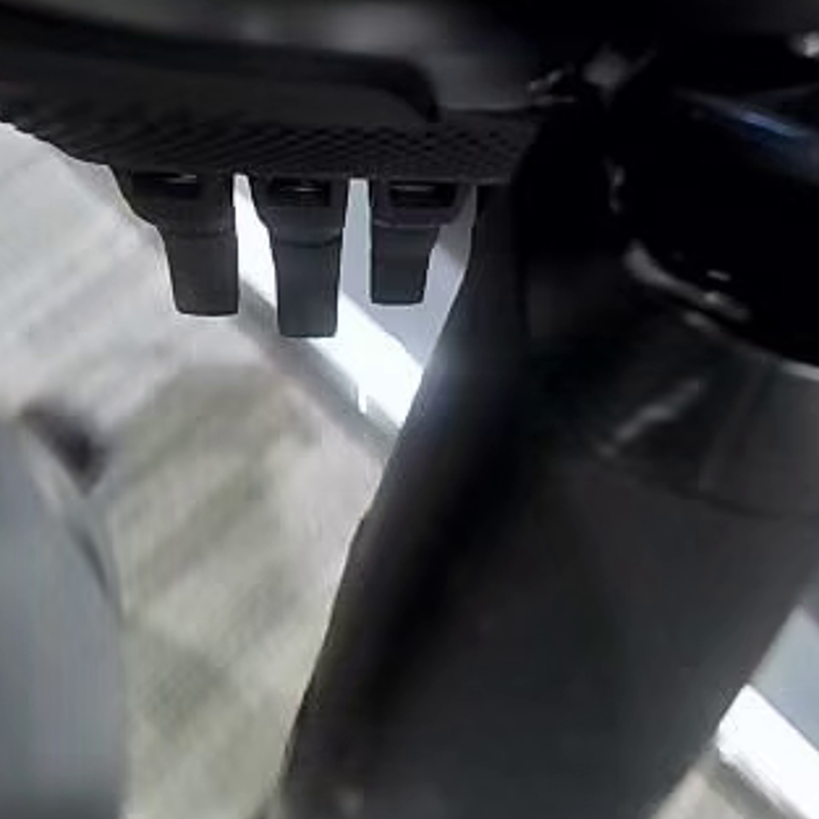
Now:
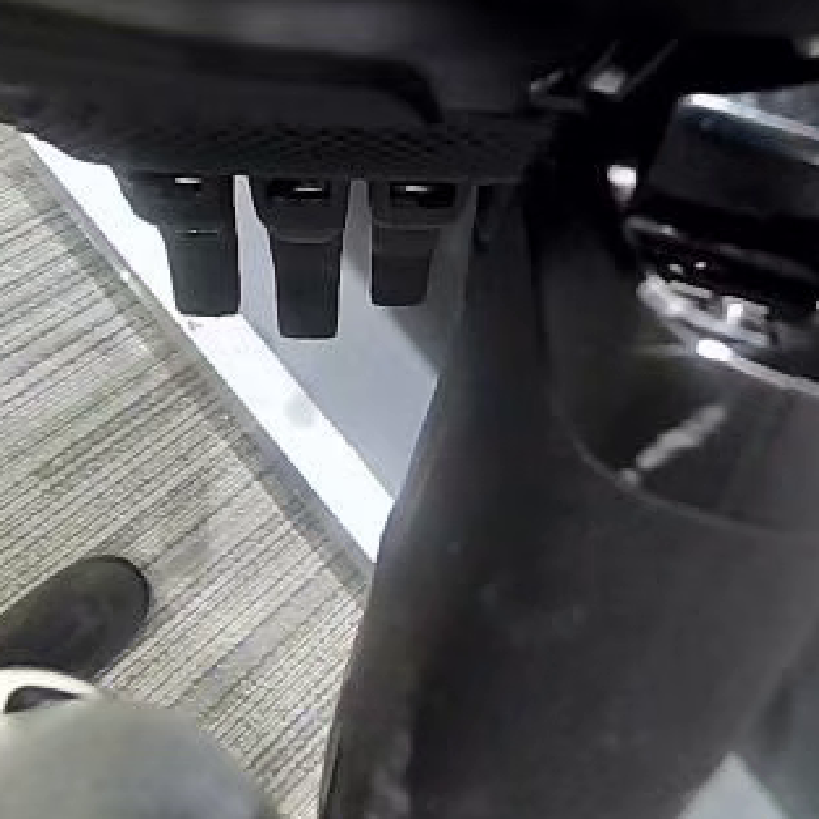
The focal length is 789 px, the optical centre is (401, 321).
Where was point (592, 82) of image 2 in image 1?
on the gripper
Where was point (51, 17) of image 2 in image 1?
on the gripper
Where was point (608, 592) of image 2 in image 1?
on the gripper
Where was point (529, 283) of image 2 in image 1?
on the gripper
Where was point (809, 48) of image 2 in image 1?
on the gripper
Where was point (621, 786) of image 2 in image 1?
on the gripper
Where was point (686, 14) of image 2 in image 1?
on the gripper
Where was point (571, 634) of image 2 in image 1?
on the gripper
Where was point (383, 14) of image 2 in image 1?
on the gripper
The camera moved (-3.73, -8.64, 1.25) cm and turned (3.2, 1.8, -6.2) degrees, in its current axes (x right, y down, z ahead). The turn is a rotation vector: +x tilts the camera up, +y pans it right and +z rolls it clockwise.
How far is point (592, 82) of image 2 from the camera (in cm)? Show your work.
Same point in image 1: it moves with the camera, so can't triangulate
Depth ~ 6.1 cm
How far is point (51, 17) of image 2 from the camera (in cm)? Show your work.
Same point in image 1: it moves with the camera, so can't triangulate
Depth ~ 5.5 cm
